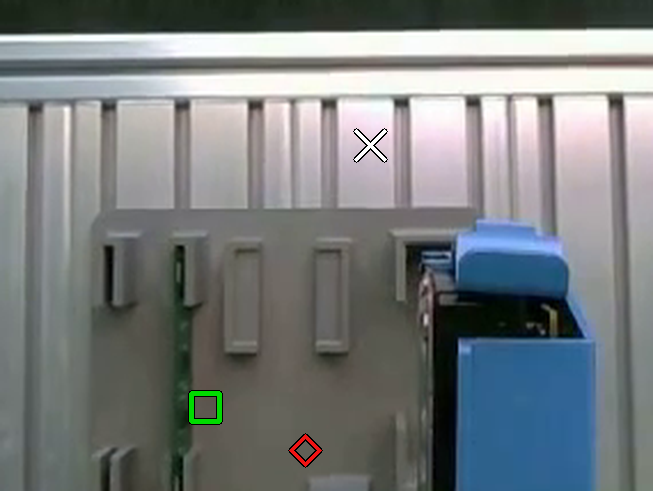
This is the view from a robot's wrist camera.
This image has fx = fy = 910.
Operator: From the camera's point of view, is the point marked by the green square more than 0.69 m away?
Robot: No
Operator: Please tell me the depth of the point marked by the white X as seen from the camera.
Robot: 0.493 m
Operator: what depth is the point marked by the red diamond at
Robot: 0.493 m
